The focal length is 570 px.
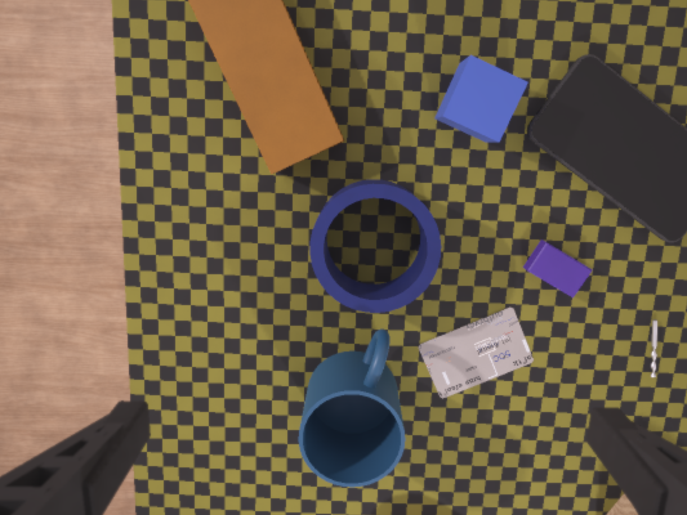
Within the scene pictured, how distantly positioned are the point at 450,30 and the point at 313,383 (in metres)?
0.291

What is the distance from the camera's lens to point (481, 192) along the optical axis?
0.455m

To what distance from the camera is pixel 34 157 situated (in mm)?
1312

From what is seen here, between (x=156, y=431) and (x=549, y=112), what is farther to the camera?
(x=156, y=431)

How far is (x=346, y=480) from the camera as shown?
1.394ft

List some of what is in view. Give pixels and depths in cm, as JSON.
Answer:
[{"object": "phone", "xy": [629, 148], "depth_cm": 43.8}, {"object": "mug", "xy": [353, 422], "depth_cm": 49.3}, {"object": "block", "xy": [481, 99], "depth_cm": 39.9}, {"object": "card", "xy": [476, 353], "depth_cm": 48.2}]

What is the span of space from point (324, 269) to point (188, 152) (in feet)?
0.474

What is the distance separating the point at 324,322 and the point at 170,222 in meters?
0.149

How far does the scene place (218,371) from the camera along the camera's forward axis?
0.491 m

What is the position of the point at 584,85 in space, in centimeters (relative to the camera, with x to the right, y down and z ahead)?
(18.1, -12.9, 43.0)

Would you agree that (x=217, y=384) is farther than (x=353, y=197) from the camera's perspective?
Yes

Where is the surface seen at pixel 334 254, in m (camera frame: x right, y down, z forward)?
(-0.007, -0.002, 0.468)

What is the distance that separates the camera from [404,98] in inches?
17.42

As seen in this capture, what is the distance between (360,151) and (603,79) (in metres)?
0.190

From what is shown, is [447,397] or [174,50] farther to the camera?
[447,397]

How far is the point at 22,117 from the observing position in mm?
1295

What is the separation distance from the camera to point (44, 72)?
4.181ft

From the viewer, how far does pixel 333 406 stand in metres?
0.491
